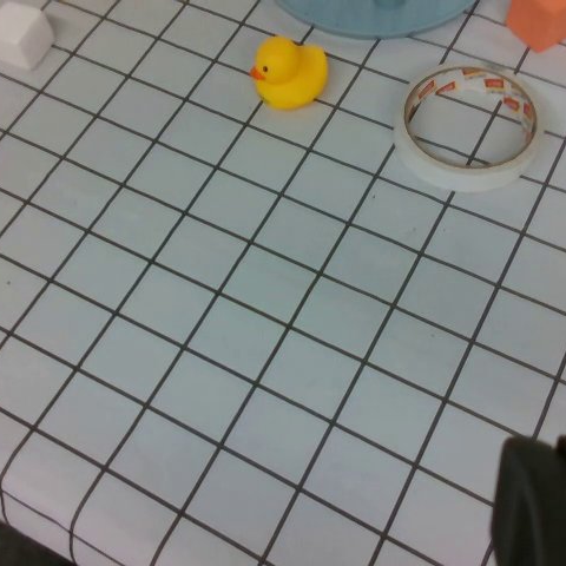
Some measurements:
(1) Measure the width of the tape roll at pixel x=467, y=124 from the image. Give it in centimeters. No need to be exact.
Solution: 9 cm
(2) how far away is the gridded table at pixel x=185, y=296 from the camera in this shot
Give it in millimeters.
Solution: 432 mm
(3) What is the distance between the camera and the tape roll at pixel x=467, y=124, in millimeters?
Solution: 479 mm
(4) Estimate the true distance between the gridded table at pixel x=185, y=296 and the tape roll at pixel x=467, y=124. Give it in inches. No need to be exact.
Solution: 9 in
